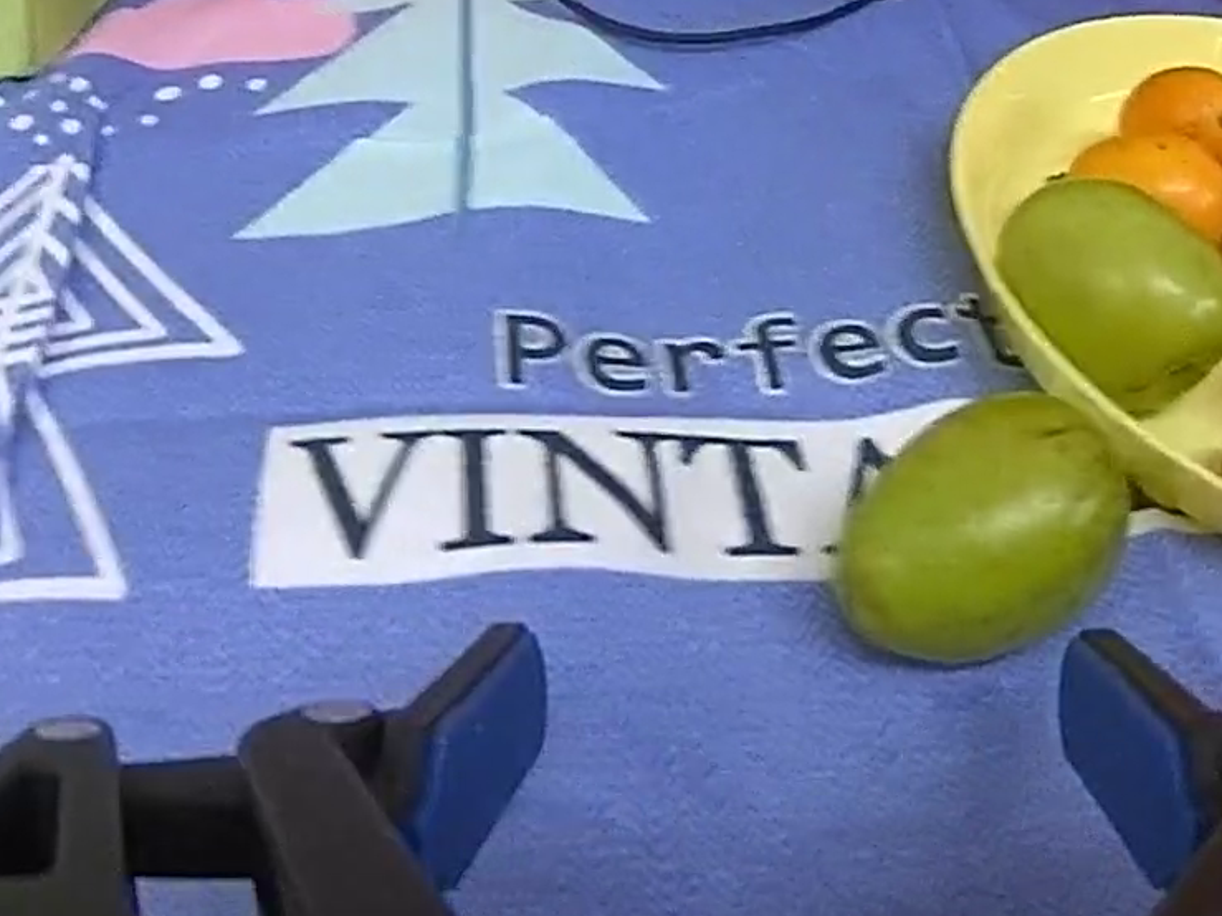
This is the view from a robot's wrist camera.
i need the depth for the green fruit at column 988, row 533 Approximately 175 millimetres.
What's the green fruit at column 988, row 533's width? Close to 46 millimetres.
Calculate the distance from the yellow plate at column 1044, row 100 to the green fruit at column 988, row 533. roughly 150 millimetres
